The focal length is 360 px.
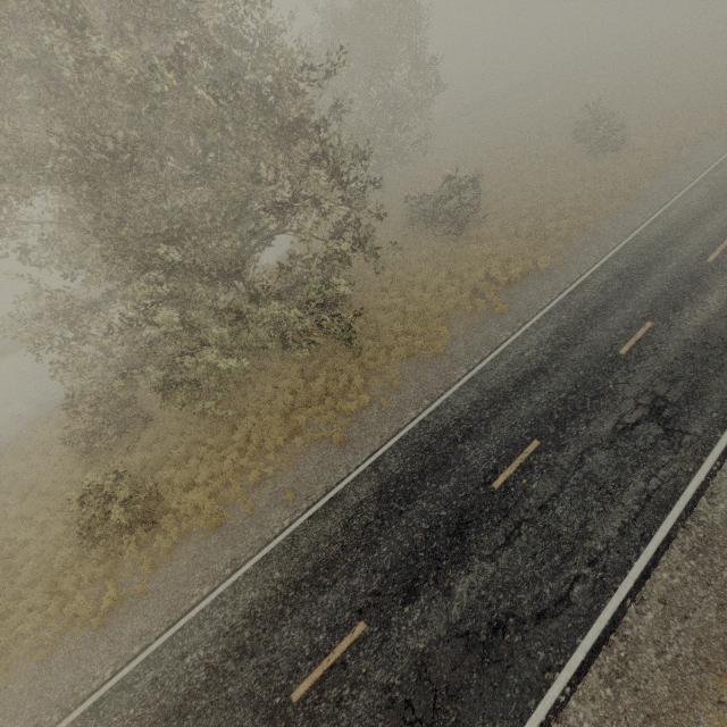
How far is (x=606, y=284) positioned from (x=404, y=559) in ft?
48.9

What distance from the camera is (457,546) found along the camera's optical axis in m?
10.1

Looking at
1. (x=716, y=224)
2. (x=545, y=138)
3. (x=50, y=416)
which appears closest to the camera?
(x=716, y=224)

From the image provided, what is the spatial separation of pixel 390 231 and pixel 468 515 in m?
21.5

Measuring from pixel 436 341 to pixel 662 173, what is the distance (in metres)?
21.0

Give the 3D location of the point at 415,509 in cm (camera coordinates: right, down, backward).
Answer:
(158, 446, -1110)

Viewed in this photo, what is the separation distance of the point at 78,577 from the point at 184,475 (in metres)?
4.45

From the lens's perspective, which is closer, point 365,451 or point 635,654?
point 635,654

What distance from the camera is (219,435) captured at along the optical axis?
15195 millimetres

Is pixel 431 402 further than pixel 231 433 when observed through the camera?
No

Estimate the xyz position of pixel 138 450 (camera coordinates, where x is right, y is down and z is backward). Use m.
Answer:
(-10.01, 3.86, -16.14)

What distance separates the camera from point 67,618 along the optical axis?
11.2 meters

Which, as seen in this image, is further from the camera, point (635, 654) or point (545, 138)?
point (545, 138)

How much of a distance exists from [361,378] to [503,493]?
25.2 feet

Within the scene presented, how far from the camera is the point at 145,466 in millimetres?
15477

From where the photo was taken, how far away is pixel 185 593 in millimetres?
11172

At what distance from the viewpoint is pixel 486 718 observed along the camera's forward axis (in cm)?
762

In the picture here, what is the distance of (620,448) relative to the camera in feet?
36.1

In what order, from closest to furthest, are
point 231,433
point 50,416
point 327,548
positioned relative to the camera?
point 327,548, point 231,433, point 50,416

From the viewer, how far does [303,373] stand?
17.7 metres

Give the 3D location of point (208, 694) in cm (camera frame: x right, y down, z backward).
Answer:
(-383, 818, -898)

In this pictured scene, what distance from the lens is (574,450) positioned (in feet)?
37.0
